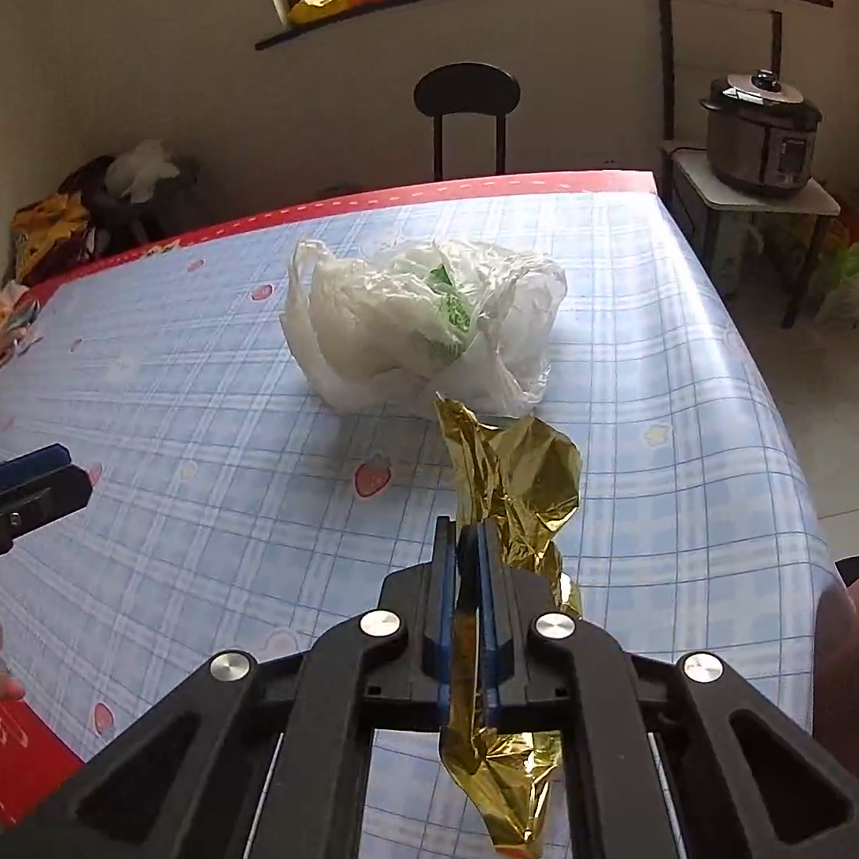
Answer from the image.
- To bring the bag at pixel (451,317) over to the pressure cooker, does the robot need to move it down or up in the image?
- Up.
- depth relative to the camera, the pressure cooker vs the bag at pixel (451,317): farther or closer?
- Farther.
- For the pressure cooker, the stationary target, which direction must the bag at pixel (451,317) be moved horizontally in the image?
- Right.
